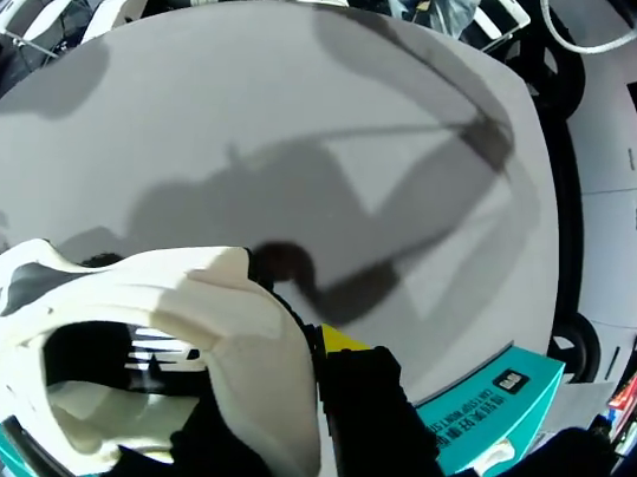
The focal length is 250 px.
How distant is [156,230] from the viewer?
0.205m

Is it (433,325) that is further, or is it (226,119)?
(433,325)

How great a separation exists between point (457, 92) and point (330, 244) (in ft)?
1.082

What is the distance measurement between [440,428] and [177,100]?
509mm

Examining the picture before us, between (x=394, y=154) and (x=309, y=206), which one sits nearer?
(x=309, y=206)

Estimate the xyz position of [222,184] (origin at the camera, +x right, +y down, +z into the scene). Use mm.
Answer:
(-91, -51, 223)

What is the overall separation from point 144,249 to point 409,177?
30.0 cm

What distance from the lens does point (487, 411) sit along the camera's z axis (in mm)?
226

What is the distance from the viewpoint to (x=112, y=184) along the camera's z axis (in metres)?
0.190

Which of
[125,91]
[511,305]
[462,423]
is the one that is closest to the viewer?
[125,91]

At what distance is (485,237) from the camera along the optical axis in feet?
1.043

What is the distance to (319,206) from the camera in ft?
0.816

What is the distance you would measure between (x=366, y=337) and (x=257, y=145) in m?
0.236

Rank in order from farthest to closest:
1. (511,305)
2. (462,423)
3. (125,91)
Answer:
(511,305) > (462,423) > (125,91)

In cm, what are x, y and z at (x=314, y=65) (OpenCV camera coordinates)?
(-0.3, -20.6, 24.7)

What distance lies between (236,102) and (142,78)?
13.2cm

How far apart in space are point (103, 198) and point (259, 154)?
177 mm

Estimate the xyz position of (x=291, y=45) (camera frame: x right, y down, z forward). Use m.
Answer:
(-0.032, -0.237, 0.239)

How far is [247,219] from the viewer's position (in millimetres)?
230

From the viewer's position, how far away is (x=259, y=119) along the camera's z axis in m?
0.232

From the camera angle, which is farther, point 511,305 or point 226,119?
point 511,305

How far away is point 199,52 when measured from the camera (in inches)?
8.25

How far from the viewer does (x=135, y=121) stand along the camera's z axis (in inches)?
7.63
